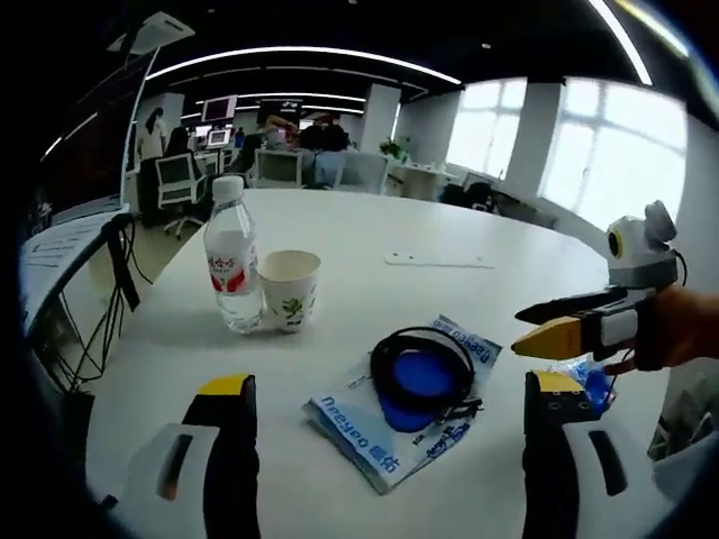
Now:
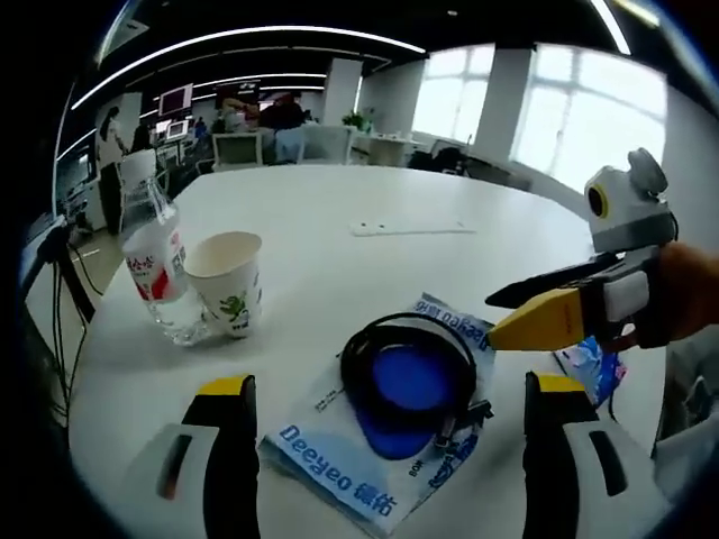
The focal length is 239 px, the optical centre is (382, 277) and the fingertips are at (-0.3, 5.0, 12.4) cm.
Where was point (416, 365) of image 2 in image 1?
[428, 366]
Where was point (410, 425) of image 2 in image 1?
[418, 408]
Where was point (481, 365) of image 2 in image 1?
[479, 373]
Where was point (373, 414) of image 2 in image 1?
[391, 397]
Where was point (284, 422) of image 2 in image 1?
[324, 393]
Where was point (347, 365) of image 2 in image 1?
[375, 360]
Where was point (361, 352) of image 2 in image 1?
[386, 352]
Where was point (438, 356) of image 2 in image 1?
[446, 362]
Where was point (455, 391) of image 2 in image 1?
[455, 388]
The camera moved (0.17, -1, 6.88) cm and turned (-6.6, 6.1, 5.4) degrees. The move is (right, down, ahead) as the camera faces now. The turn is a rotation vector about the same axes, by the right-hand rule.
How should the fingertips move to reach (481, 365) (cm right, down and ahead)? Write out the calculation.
Same point in image 1: (479, 373)
Lens distortion: too large to triangulate
Depth by eye ≈ 20.3 cm
Right of the camera ≈ 9.4 cm
Down from the camera ≈ 8.4 cm
From the fingertips = (right, down, depth) - fingertips = (9.4, 8.4, 20.3) - (-0.3, 5.0, 12.4) = (9.7, 3.4, 7.9) cm
If I closed now, would that point be between the fingertips? no
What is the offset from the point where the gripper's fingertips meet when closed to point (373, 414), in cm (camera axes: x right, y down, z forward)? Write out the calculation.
Same point in image 1: (391, 397)
Lens distortion: too large to triangulate
Depth by eye ≈ 15.1 cm
Right of the camera ≈ -0.7 cm
Down from the camera ≈ 9.9 cm
From the fingertips = (right, down, depth) - fingertips = (-0.7, 9.9, 15.1) - (-0.3, 5.0, 12.4) = (-0.4, 4.9, 2.7) cm
If I closed now, would that point be between the fingertips? no
